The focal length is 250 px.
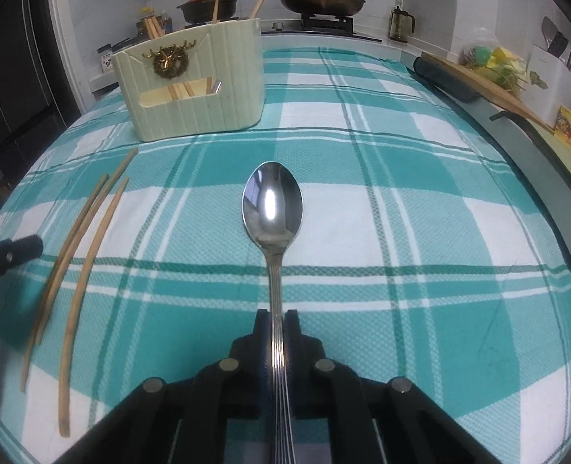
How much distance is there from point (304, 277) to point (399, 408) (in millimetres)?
94

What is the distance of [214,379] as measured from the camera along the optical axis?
2.62 inches

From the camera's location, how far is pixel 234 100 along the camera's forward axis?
222mm

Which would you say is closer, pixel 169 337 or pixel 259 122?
pixel 169 337

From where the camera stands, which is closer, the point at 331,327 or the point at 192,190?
the point at 331,327

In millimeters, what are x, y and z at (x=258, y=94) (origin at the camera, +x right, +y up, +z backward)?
(-29, 156, -246)

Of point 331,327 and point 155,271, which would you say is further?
point 155,271

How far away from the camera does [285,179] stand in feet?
0.53

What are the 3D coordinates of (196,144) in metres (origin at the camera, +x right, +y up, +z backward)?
(-0.092, 0.093, -0.235)

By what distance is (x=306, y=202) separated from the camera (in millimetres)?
177

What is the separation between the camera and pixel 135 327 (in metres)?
0.12

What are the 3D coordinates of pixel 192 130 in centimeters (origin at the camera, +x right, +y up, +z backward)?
(-10.2, 11.5, -24.5)

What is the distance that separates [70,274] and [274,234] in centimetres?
16.5

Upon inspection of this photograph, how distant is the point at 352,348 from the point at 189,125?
26.0 centimetres

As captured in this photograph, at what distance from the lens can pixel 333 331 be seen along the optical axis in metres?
0.12

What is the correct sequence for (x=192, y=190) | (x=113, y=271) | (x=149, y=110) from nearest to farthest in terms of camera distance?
(x=113, y=271)
(x=192, y=190)
(x=149, y=110)

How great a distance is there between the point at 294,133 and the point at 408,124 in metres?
0.16

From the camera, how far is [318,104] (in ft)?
0.97

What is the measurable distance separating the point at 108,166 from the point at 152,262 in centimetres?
17.5

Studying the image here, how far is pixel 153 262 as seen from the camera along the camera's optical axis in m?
0.14

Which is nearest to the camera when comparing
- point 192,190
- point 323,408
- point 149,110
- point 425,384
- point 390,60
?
point 323,408

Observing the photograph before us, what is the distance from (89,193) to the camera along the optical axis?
19.9 cm

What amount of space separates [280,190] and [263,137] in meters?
0.11
